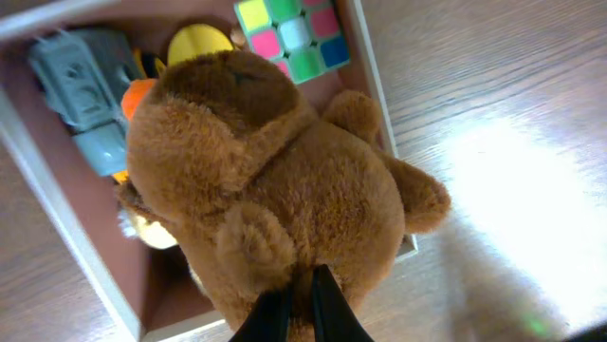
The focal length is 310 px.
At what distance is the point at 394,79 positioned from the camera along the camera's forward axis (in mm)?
258

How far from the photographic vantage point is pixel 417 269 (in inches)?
12.21

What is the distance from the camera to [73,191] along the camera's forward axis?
0.185 m

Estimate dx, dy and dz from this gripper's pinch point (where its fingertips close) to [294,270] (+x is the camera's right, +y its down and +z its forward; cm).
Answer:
(-0.2, -0.8, -1.4)

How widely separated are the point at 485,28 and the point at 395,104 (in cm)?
9.6

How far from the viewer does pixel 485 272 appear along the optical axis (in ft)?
1.051

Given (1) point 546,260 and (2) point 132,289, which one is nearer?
(2) point 132,289

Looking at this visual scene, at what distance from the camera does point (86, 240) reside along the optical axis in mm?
182

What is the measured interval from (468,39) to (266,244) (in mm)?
266

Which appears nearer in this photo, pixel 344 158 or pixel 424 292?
pixel 344 158

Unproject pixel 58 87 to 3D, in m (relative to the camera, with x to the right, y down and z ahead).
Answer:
(-0.137, -0.047, 0.170)

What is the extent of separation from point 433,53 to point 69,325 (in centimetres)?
40.8

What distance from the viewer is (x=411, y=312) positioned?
1.059 ft

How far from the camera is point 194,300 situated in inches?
8.75

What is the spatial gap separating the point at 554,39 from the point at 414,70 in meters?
0.127

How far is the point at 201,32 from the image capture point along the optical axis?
8.85 inches

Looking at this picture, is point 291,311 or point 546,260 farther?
point 546,260

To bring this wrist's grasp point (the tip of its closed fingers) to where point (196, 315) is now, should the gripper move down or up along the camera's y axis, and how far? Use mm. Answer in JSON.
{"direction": "down", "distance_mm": 63}

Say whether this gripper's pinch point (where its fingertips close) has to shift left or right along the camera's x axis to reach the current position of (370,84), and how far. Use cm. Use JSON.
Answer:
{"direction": "right", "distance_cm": 3.8}

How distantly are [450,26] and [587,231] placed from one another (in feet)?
0.867

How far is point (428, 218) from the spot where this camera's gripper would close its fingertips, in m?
0.047

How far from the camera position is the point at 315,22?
186 mm

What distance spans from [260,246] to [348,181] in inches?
1.22

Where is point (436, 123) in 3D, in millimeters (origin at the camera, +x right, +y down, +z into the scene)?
(117, -43, 272)

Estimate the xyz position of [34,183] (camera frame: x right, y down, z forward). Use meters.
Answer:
(-0.146, 0.007, 0.165)

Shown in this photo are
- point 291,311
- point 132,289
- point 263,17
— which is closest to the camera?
point 291,311

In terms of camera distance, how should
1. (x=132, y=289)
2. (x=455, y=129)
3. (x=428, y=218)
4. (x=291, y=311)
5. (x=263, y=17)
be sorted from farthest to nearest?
(x=455, y=129), (x=132, y=289), (x=263, y=17), (x=428, y=218), (x=291, y=311)
